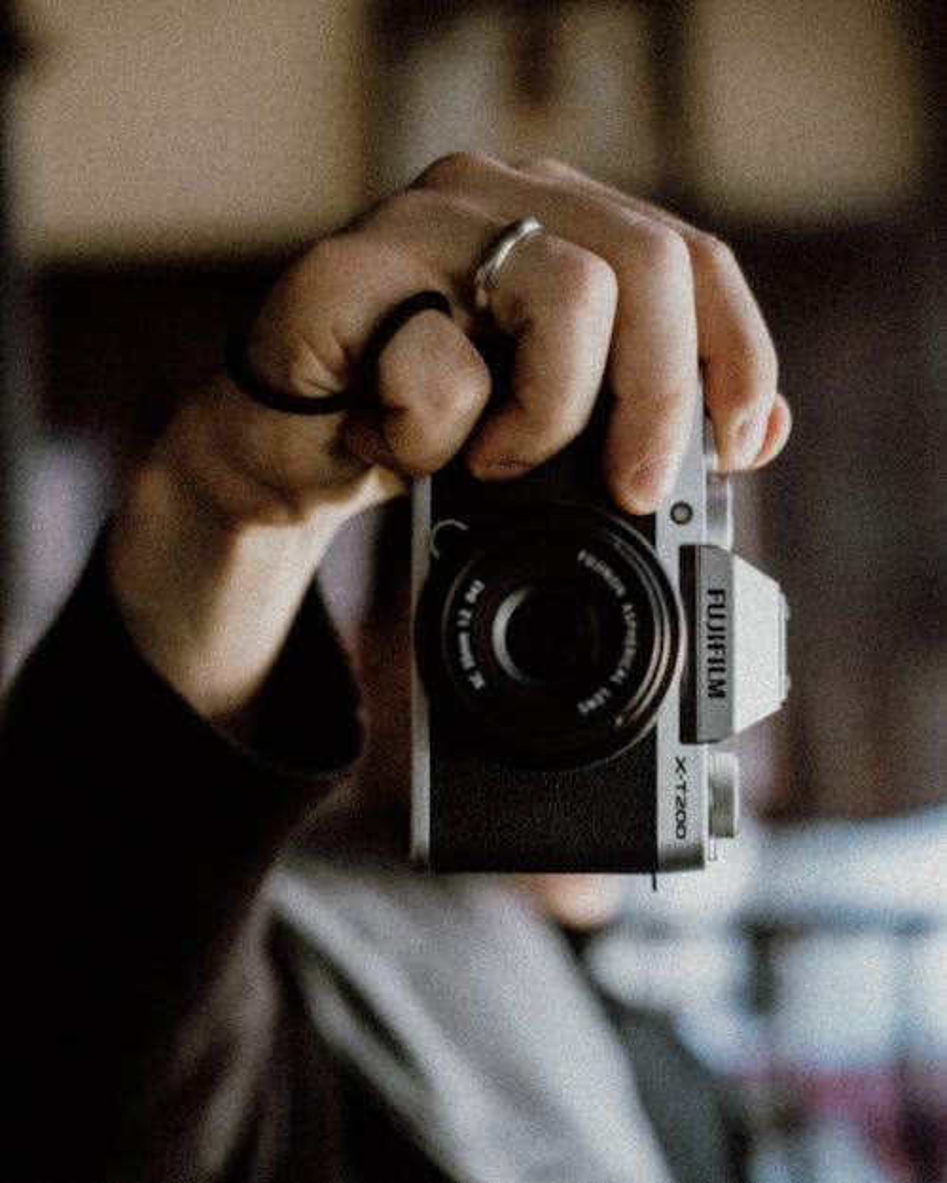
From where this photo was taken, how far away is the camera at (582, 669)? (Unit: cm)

Looks like 49.2 centimeters.

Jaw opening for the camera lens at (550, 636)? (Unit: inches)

Approximately 2.3 inches.

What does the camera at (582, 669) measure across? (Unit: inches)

Probably around 4.1 inches.

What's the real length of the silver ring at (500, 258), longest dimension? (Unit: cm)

Somewhere around 2.2 centimeters.

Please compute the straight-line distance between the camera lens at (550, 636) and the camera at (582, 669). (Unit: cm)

About 1.1 centimeters.

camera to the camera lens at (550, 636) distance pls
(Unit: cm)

49.7 centimeters or so.

